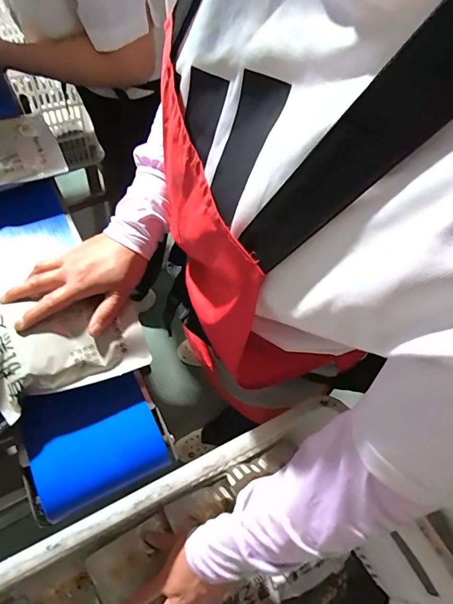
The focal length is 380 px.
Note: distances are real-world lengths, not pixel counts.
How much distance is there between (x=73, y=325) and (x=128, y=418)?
0.121m

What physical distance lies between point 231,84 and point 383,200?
0.390 ft

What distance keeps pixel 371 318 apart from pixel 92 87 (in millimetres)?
692

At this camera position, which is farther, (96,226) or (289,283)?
(96,226)

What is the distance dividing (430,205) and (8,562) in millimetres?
460

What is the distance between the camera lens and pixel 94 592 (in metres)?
0.469

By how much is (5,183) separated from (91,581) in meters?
0.546

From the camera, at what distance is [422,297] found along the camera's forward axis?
0.166 metres

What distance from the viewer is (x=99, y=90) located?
2.261ft

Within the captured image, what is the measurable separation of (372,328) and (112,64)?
25.65 inches

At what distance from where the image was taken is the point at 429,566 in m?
0.436

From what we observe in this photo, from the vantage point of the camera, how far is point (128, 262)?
15.83 inches

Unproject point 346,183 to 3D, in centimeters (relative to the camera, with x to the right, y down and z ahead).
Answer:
(5.3, -5.2, 17.6)

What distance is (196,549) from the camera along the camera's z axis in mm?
417

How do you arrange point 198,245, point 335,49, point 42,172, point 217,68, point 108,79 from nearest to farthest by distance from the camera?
point 335,49, point 217,68, point 198,245, point 42,172, point 108,79

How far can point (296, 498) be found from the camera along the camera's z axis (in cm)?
32.9

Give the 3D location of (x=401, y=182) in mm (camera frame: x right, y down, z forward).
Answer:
(71, -48, 164)

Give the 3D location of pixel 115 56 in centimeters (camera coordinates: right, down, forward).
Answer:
(-18.2, -39.7, 62.5)

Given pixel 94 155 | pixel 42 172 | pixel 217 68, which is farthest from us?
pixel 94 155

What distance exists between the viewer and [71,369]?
1.272 ft

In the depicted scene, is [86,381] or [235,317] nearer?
[235,317]

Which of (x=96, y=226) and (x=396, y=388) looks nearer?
(x=396, y=388)

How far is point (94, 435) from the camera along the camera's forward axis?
1.325 ft
